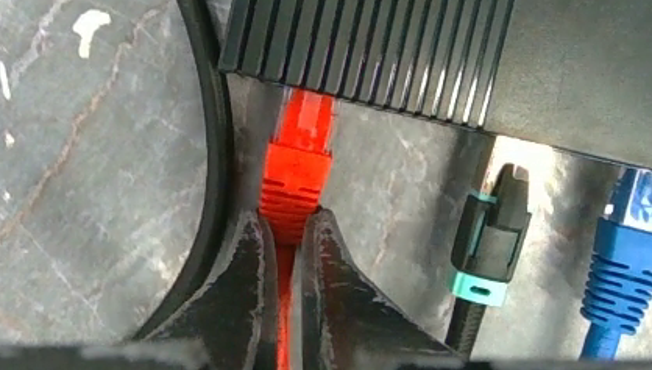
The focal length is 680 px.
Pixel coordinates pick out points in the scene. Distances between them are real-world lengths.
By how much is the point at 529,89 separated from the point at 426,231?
0.138ft

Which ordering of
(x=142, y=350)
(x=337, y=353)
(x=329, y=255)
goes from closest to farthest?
1. (x=142, y=350)
2. (x=337, y=353)
3. (x=329, y=255)

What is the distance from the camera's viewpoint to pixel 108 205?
0.15 meters

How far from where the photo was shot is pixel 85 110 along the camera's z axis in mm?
149

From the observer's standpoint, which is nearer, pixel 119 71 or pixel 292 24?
pixel 292 24

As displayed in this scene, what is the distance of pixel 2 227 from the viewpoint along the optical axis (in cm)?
15.2

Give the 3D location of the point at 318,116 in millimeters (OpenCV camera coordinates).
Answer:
(-2, -14, 137)

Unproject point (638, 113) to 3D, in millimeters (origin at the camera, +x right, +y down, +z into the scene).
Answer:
(60, -14, 131)

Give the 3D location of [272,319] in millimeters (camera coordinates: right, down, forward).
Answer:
(-7, 17, 90)

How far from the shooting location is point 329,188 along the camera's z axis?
153mm

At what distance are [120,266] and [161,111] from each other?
36mm

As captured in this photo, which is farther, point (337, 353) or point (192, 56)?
point (192, 56)

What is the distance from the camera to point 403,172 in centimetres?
15.3

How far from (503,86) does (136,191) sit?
3.24 inches

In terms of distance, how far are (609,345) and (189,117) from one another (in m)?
0.10

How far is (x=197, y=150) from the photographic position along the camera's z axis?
0.495 ft

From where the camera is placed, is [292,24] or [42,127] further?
[42,127]

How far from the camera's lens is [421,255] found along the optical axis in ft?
0.51

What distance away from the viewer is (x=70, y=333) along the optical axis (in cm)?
15.5

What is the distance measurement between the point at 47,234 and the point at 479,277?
0.10 m

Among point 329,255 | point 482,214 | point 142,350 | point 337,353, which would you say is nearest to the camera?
point 142,350

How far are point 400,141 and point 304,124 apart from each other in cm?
2.6

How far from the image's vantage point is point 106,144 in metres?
0.15
